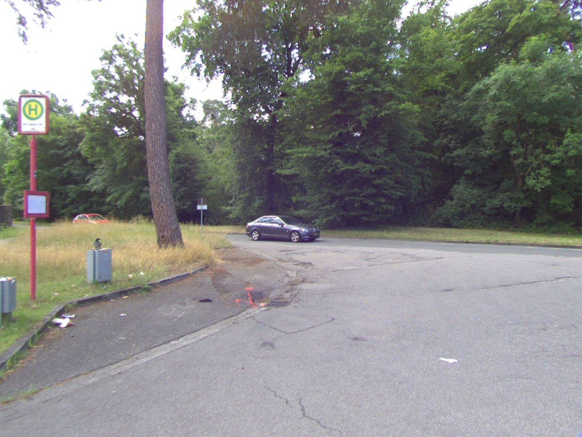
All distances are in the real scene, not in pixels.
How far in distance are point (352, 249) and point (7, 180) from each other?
6709cm

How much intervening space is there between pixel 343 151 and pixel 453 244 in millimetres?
10400

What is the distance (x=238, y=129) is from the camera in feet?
105

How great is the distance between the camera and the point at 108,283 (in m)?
8.08

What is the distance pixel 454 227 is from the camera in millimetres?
29947

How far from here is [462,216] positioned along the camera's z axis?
3127cm

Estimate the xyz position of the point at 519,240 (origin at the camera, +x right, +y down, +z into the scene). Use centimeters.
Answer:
(1178, 108, 2120)

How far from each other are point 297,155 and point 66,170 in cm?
3511

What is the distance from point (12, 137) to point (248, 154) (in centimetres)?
5052

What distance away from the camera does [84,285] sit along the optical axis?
25.6ft

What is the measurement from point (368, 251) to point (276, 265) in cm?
510

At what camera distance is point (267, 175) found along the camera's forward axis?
3524 cm

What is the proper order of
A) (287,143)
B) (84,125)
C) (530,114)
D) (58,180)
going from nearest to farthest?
(530,114) → (287,143) → (84,125) → (58,180)

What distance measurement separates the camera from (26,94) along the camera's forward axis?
6578 millimetres

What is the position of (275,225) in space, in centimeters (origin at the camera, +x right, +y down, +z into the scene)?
(-87, 38, 2230)

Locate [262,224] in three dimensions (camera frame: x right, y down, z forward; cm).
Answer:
(-161, 33, 2283)

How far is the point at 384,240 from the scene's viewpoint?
22261 millimetres

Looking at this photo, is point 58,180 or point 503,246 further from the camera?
point 58,180

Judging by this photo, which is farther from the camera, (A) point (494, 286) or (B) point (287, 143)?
(B) point (287, 143)

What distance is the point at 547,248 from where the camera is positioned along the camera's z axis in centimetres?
1635

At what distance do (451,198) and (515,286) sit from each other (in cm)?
2707

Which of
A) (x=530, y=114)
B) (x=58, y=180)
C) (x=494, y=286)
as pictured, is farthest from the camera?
(x=58, y=180)

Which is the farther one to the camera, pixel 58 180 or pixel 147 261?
pixel 58 180
